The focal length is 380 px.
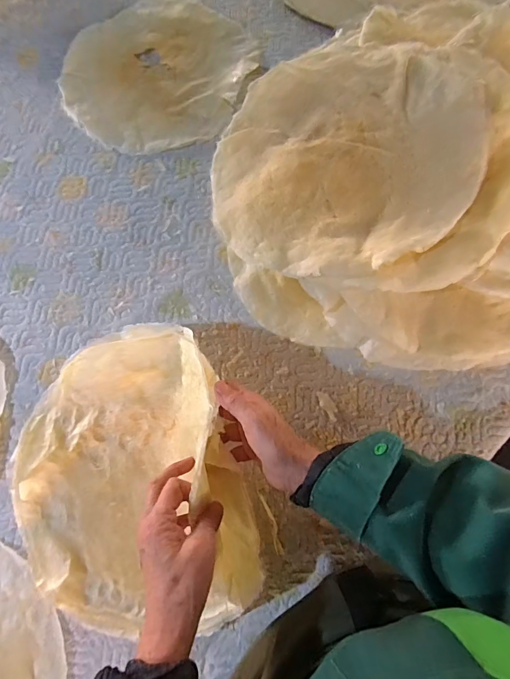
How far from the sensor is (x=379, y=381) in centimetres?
53.9

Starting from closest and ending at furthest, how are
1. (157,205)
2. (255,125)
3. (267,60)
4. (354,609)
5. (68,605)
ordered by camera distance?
(354,609), (68,605), (255,125), (157,205), (267,60)

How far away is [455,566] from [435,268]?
1.082 ft

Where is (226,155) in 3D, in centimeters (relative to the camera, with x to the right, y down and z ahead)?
(-4.3, -28.1, 57.9)

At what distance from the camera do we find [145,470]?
19.97 inches

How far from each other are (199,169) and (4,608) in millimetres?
690

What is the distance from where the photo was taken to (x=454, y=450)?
1.689ft

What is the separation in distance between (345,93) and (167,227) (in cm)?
32.1

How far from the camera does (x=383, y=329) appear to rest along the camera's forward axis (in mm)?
490

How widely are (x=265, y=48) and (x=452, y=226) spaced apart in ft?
1.777

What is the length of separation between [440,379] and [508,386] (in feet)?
0.313

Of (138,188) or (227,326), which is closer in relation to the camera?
(227,326)

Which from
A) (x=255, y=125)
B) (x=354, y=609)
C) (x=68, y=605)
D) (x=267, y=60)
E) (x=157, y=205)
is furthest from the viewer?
(x=267, y=60)

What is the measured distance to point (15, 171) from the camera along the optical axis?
0.657 metres

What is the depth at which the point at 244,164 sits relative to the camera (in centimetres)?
56.8

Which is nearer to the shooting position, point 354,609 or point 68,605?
point 354,609

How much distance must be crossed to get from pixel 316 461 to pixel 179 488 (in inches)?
5.07

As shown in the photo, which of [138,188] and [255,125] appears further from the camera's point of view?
[138,188]

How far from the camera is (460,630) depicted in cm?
23.9

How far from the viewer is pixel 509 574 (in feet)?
0.872

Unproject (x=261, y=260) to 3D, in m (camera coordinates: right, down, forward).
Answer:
(0.008, -0.106, 0.508)

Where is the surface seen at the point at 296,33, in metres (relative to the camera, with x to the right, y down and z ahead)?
(0.080, -0.590, 0.732)

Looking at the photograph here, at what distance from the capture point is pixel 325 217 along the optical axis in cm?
50.2
